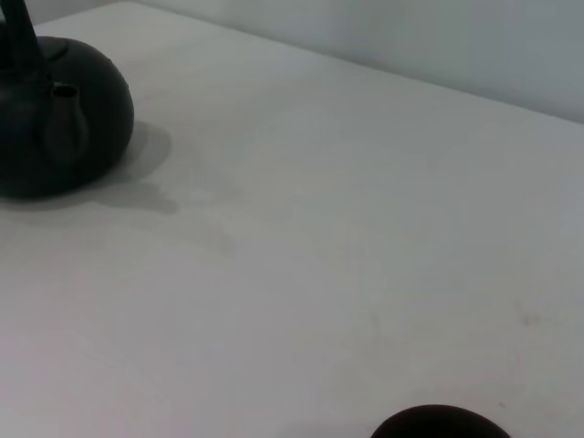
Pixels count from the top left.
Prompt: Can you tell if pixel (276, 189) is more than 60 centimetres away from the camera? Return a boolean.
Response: False

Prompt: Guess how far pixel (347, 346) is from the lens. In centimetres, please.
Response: 25.2 centimetres

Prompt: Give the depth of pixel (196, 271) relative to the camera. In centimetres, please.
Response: 30.5 centimetres

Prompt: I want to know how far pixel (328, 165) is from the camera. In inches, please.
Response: 15.0 inches

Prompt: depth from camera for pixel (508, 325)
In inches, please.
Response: 9.9 inches

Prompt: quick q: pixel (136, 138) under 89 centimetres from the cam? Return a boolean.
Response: True

